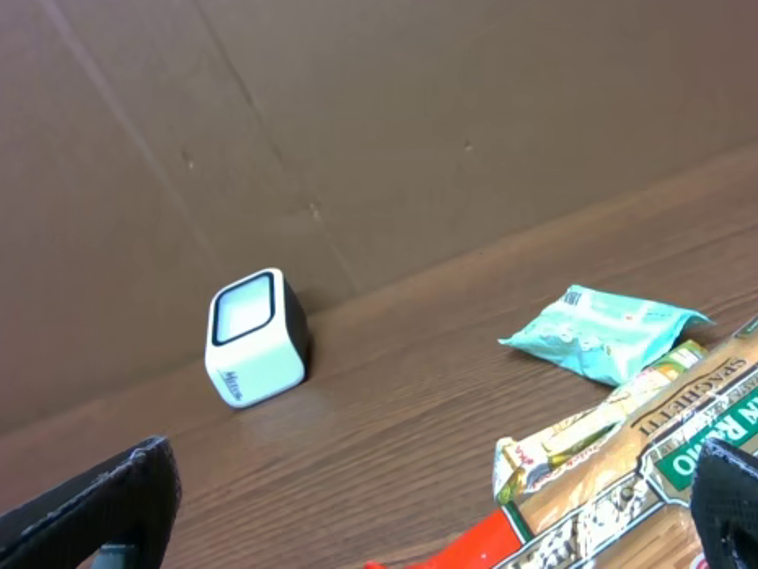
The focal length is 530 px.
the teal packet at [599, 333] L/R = right
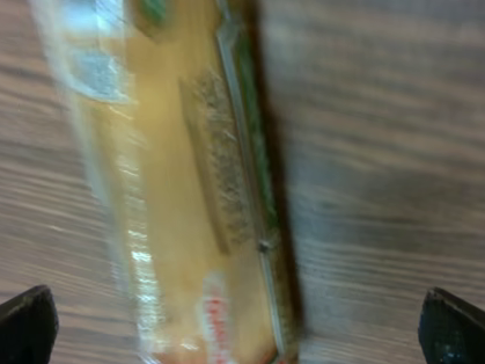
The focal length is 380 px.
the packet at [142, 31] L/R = left
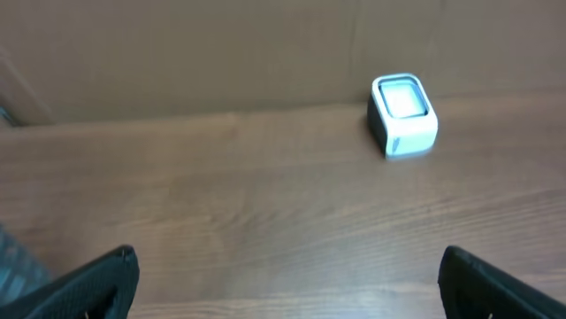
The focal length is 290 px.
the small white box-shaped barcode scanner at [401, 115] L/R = right
